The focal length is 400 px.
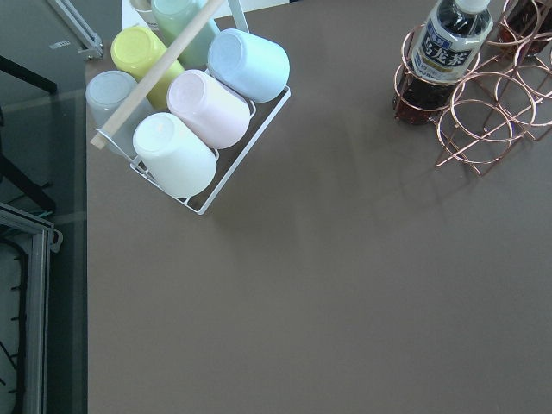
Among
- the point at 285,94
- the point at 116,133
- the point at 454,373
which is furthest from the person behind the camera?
the point at 285,94

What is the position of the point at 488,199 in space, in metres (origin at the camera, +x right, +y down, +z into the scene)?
(0.275, -0.013, 0.520)

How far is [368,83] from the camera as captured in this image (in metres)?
0.589

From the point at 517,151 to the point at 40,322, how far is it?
1.392 m

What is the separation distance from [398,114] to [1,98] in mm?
1857

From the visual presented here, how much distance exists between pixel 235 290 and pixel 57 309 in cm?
115.1

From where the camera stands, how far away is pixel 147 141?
1.387 feet

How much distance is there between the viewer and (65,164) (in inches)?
63.10

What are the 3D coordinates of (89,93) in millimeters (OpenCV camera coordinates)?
(-209, -129, 447)

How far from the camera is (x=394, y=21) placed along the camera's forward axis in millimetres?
613

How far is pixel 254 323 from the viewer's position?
513 mm

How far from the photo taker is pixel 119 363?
1.700 ft

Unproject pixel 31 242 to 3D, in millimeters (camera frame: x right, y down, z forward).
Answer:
(-842, 115, 1376)

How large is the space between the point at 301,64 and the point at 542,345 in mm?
491

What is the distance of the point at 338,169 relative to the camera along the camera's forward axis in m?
0.558

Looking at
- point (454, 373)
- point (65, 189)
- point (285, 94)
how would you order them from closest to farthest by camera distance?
point (454, 373), point (285, 94), point (65, 189)

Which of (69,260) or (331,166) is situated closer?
(331,166)

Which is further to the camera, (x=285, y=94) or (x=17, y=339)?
(x=17, y=339)

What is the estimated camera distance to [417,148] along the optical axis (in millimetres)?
552

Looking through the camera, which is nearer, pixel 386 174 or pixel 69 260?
pixel 386 174

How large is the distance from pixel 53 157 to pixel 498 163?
1.625 m

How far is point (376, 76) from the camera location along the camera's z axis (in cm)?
59.1

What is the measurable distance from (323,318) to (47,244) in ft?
4.052
